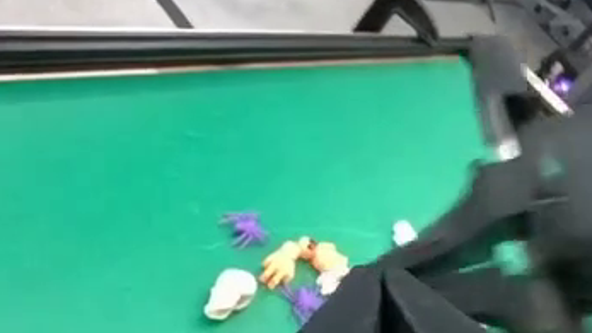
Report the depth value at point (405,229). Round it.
About 0.43 m.

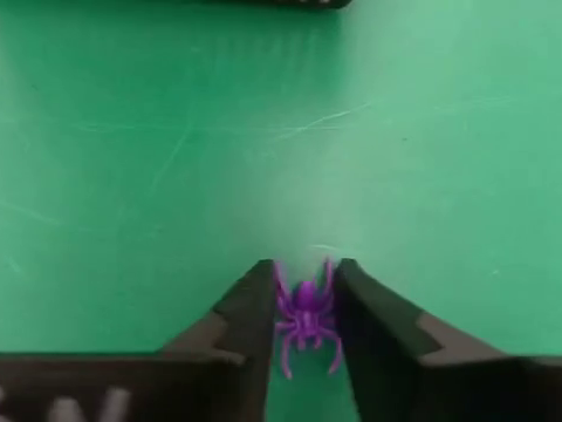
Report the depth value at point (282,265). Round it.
About 0.10 m.

